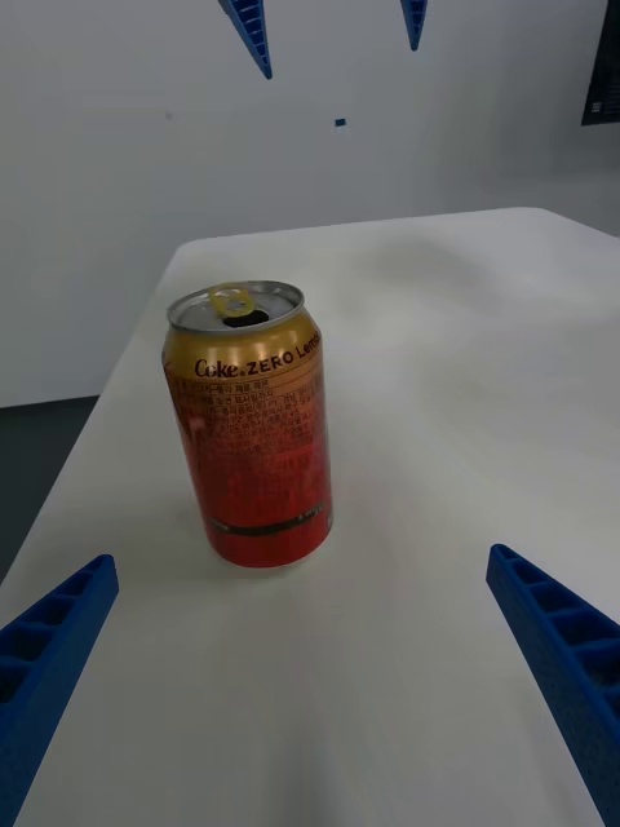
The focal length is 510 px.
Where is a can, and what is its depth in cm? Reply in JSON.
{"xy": [249, 427], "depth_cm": 19.6}
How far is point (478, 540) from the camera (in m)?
0.250
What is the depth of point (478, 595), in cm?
22.2
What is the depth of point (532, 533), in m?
0.253
